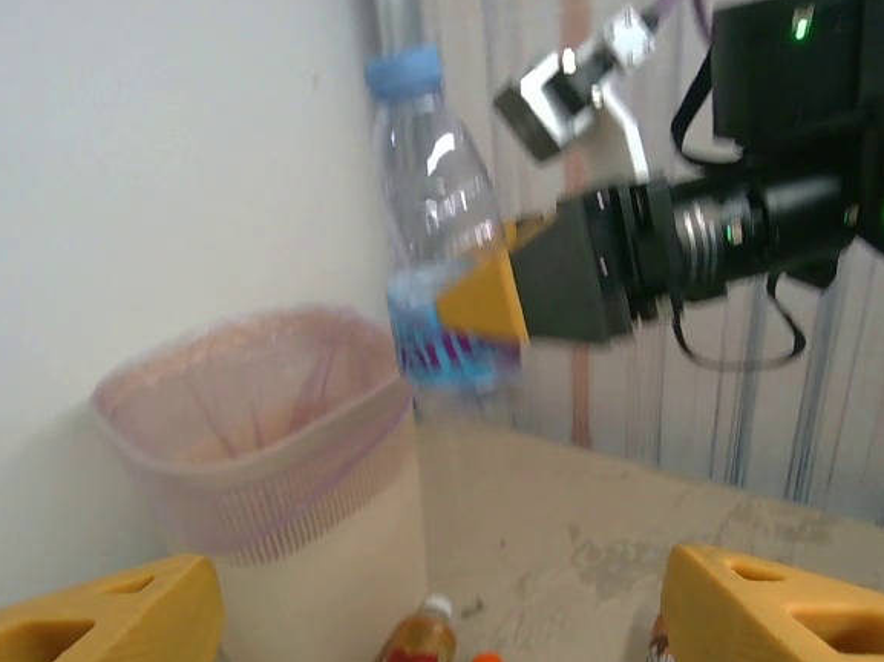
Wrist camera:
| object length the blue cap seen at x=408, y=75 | 3 centimeters |
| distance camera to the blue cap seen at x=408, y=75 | 24 centimeters |
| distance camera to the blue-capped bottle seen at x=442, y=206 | 25 centimeters |
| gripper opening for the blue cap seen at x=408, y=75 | 2 centimeters |
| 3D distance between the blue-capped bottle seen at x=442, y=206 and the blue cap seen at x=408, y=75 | 5 centimeters |
